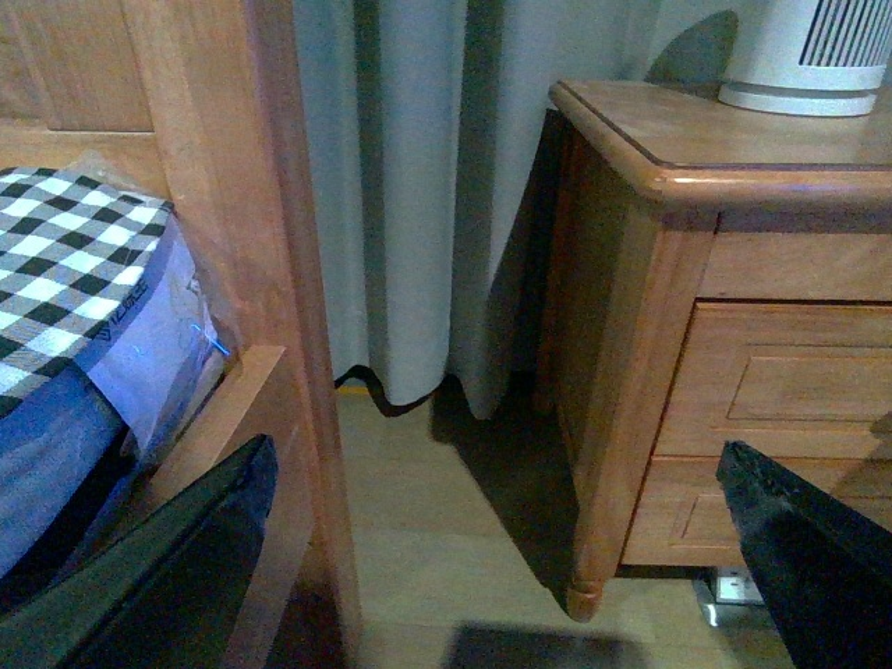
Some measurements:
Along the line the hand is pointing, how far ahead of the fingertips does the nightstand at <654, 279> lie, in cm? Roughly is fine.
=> 26 cm
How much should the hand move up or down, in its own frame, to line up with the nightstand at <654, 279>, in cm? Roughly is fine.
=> down 8 cm
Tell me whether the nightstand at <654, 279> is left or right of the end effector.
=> right
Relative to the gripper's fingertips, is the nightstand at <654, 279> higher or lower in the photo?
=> higher
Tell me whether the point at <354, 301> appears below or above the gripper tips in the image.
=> above
